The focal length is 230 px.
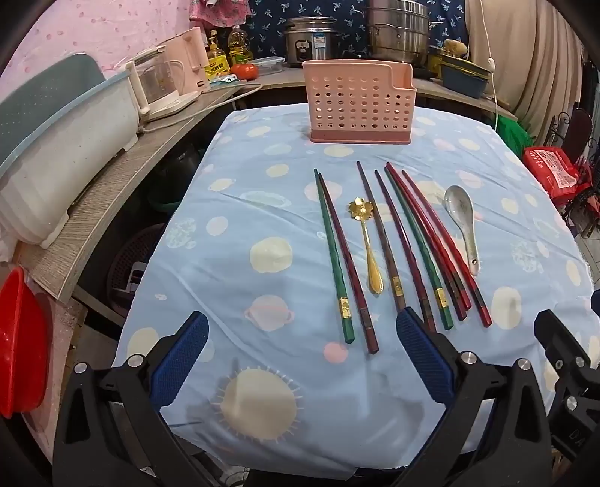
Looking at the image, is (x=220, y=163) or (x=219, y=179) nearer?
(x=219, y=179)

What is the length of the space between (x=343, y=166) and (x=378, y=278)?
0.189 metres

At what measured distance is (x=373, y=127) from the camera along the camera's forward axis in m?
0.347

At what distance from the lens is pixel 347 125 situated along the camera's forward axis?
34.9 cm

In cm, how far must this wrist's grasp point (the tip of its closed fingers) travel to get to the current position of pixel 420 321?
6.8

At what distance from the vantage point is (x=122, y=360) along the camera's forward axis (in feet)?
0.564

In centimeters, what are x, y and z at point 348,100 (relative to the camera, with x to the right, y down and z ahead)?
(7.7, -22.9, 31.3)

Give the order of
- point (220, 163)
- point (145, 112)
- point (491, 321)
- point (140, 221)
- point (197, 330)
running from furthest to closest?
point (140, 221) > point (145, 112) > point (220, 163) > point (491, 321) > point (197, 330)

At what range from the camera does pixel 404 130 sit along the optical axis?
343 mm

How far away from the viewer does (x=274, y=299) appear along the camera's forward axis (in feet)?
0.677

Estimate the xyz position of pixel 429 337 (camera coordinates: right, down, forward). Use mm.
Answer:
(53, 39, 78)

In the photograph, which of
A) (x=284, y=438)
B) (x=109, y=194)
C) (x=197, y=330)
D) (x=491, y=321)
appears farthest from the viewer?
(x=109, y=194)

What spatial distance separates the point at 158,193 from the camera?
0.605 metres

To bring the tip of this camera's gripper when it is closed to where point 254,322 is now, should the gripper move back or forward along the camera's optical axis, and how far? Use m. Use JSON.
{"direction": "forward", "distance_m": 0.064}

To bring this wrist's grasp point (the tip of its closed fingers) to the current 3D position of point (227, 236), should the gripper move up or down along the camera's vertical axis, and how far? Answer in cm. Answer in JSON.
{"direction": "up", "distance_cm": 4.3}

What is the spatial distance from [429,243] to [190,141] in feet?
2.281

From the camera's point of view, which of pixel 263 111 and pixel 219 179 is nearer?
pixel 219 179

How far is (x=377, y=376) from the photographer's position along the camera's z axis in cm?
15.2

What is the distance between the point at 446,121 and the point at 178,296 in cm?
65.2

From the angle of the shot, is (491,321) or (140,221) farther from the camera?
(140,221)

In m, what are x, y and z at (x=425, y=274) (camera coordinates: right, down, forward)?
(0.124, 0.031, 0.203)

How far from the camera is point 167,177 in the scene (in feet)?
1.898

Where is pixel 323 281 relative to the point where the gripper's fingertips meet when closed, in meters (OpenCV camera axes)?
(0.022, 0.001, 0.083)

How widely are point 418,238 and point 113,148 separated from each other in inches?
21.88

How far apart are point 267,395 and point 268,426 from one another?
0.027 m

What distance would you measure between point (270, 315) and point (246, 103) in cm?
85.8

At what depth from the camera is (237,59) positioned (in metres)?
0.798
